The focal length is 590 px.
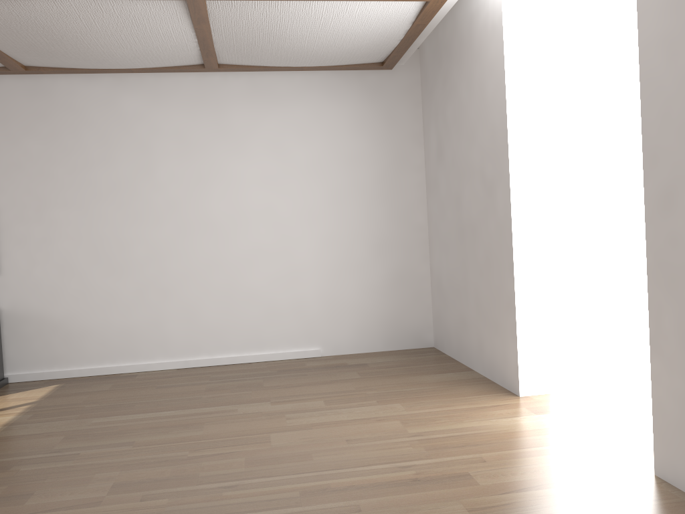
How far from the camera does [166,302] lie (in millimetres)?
4864

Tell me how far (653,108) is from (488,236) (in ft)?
5.58

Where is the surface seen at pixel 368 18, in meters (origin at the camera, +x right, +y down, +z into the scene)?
(0.16, -1.48, 3.69)

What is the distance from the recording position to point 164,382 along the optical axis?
14.5 ft

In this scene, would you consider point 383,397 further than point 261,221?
No

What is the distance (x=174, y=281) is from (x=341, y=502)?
3.05 m

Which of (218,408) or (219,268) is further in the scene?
(219,268)

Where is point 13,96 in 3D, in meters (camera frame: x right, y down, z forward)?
(-2.59, -1.26, 4.66)

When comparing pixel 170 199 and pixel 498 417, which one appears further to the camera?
pixel 170 199

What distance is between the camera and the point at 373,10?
359 centimetres

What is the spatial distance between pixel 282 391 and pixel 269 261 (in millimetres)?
1364

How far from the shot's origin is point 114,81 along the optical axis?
4.76 meters

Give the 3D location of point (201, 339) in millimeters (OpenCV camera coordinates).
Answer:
(-1172, 684, 4914)

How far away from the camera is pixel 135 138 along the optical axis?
15.7 ft

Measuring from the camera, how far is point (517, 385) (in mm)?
3554

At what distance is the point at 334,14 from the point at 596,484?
2.87 meters

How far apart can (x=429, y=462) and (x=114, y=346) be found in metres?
3.16

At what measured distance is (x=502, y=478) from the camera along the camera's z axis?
2.39m

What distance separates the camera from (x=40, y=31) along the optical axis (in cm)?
357

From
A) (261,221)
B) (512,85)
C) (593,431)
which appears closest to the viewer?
(593,431)

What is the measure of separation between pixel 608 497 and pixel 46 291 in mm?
4242

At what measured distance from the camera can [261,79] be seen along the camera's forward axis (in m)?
4.94

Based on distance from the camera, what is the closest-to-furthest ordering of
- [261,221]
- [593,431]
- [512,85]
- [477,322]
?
[593,431]
[512,85]
[477,322]
[261,221]
